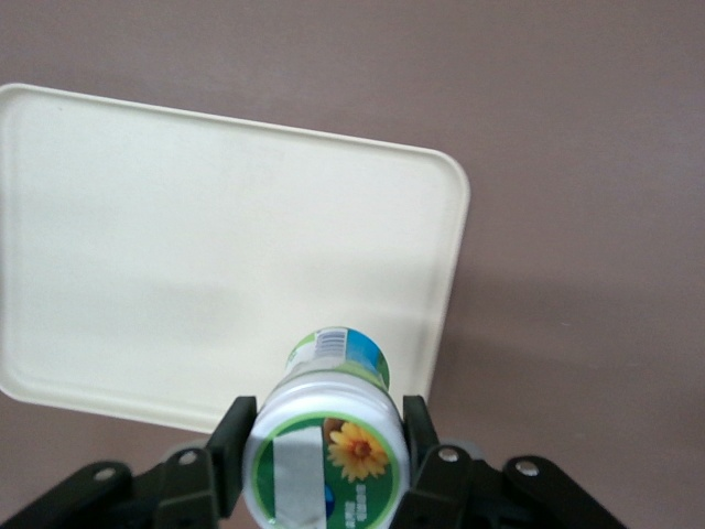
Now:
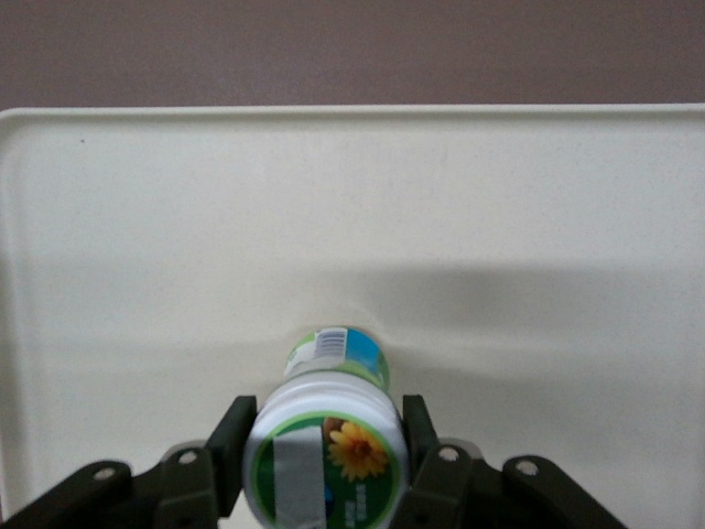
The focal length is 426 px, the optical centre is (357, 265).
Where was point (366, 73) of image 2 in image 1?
[241, 95]
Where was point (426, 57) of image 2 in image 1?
[278, 92]
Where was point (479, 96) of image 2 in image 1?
[307, 120]
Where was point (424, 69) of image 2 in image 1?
[276, 99]
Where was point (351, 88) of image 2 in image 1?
[231, 103]
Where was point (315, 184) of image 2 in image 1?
[203, 159]
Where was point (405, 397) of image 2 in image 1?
on the gripper
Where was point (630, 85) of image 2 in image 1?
[396, 128]
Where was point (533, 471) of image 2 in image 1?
on the gripper
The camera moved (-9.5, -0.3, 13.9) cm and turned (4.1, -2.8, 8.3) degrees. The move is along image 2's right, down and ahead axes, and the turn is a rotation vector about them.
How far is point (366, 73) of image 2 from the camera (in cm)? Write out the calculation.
Match in image 1: (241, 95)
Lens distortion: small
With the camera's turn undone = (241, 95) rotated by (-4.1, 2.8, -8.3) degrees = (245, 147)
Parallax in x = 245 - 366 = -121 px
Pixels from centre = 245 - 357 = -112 px
Depth = (focal length × move right - pixels from centre × move ahead) / parallax = (426 × (-9.5) - (-112) × 13.9) / (-121) = (-4047 - (-1556.8)) / (-121) = -2490.2 / (-121) = 20.6 cm
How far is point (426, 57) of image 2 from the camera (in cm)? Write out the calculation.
Match in image 1: (278, 92)
Lens distortion: small
With the camera's turn undone = (278, 92) rotated by (-4.1, 2.8, -8.3) degrees = (280, 139)
Parallax in x = 280 - 426 = -146 px
Pixels from centre = 280 - 357 = -77 px
Depth = (focal length × move right - pixels from centre × move ahead) / parallax = (426 × (-9.5) - (-77) × 13.9) / (-146) = (-4047 - (-1070.3)) / (-146) = -2976.7 / (-146) = 20.4 cm
